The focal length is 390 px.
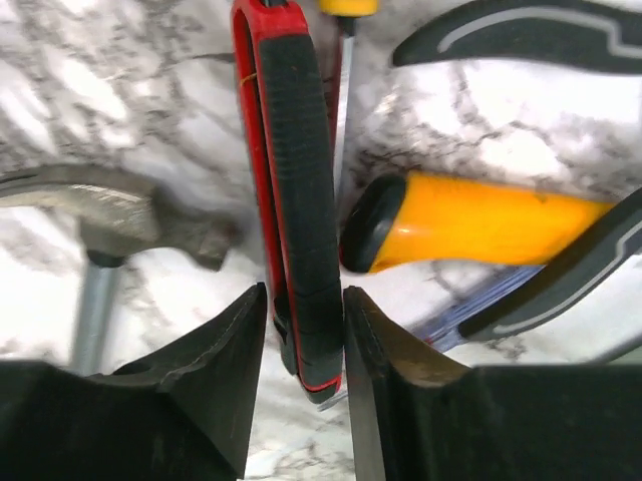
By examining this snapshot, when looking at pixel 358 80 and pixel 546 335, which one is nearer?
pixel 358 80

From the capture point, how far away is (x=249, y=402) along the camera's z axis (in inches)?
4.54

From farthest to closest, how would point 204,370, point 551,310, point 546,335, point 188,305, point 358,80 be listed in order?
1. point 546,335
2. point 188,305
3. point 551,310
4. point 358,80
5. point 204,370

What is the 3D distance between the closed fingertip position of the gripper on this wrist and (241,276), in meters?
0.032

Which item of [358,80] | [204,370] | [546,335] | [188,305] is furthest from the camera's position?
[546,335]

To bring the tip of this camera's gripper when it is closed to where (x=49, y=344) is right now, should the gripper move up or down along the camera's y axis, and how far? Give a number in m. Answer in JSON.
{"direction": "down", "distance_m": 0.025}

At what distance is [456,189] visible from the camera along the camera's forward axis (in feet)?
0.437

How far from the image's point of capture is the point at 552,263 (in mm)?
146

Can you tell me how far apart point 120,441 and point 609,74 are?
16.9cm

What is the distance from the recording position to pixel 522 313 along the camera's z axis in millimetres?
143

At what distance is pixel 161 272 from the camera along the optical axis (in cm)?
15.8

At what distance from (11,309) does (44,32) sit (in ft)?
0.370

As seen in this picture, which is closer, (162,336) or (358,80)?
(358,80)

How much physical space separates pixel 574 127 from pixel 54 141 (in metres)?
0.178

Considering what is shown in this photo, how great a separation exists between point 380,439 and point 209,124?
4.13 inches

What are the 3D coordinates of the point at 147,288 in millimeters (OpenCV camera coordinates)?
(-73, 18, 162)

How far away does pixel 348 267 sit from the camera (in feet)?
0.448

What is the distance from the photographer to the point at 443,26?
4.13 inches

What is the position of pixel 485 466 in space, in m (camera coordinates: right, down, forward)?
(0.014, 0.020, 0.035)

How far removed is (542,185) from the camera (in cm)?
15.4

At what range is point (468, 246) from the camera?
0.461 feet

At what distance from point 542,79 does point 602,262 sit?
0.224 ft

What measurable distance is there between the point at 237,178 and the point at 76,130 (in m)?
0.052

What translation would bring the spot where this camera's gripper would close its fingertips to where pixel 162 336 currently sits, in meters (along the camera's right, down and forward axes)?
(-0.067, 0.023, 0.029)

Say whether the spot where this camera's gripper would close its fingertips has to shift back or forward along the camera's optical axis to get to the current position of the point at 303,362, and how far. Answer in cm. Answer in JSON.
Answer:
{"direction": "back", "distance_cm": 2.1}

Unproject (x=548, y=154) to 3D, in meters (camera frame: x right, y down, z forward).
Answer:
(0.084, -0.034, 0.147)

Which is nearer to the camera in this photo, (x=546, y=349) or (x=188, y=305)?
(x=188, y=305)
